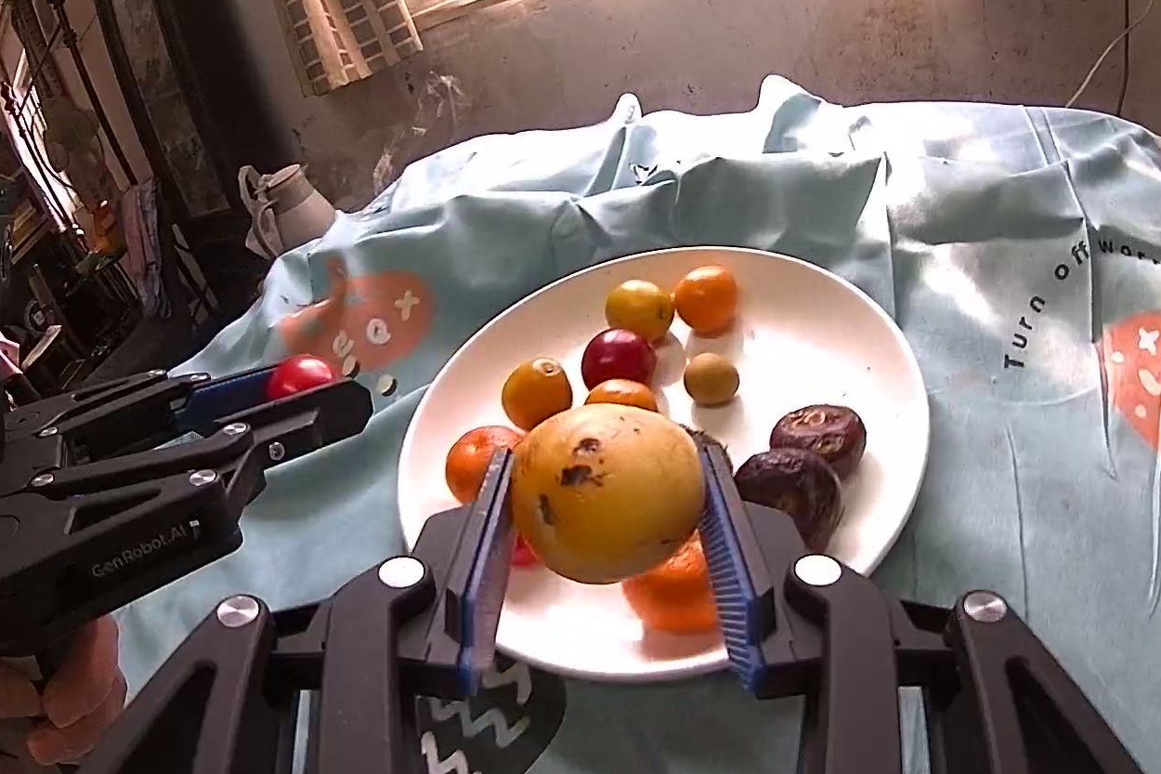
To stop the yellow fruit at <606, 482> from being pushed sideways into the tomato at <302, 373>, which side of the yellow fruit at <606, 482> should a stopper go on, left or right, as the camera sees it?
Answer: left
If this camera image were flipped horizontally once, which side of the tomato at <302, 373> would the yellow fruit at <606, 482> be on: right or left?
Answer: left
